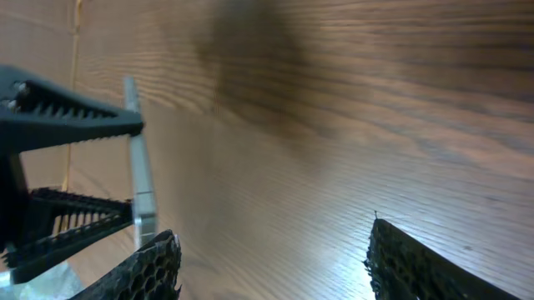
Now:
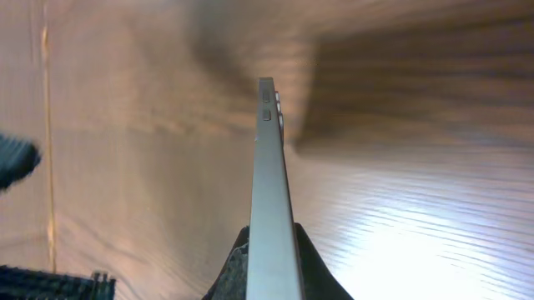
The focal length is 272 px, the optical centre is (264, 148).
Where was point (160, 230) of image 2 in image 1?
[168, 196]
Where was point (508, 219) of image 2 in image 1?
[454, 221]
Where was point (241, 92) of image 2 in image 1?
[257, 85]
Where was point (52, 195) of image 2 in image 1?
[69, 152]
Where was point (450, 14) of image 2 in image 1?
[439, 48]
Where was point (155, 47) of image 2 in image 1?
[185, 30]
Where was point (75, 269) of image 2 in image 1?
hidden
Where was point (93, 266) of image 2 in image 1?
hidden
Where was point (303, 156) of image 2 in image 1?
[302, 148]
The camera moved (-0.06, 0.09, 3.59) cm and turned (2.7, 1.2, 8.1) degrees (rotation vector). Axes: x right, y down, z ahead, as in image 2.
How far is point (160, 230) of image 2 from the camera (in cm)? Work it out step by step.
Match in image 1: (168, 196)
Lens distortion: small
Corrected for the turn = (168, 196) rotated by (-2.7, -1.2, -8.1) degrees = (169, 223)
Disparity in x = 169 - 160 = 9 px, too small to triangulate
Depth ≈ 34.6 cm
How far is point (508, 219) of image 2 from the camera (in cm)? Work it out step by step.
Match in image 1: (454, 221)
Lens distortion: small
Corrected for the turn = (454, 221) rotated by (-2.7, -1.2, -8.1) degrees = (457, 206)
Disparity in x = 457 - 508 = -51 px
Pixels from centre = 457 - 264 = 193 px
Depth = (focal length * move right - pixels from centre * move ahead) / disparity = (272 * (-0.06) - 193 * 3.59) / (-51) = (-16.32 - 692.87) / (-51) = -709.19 / (-51) = 13.9 cm
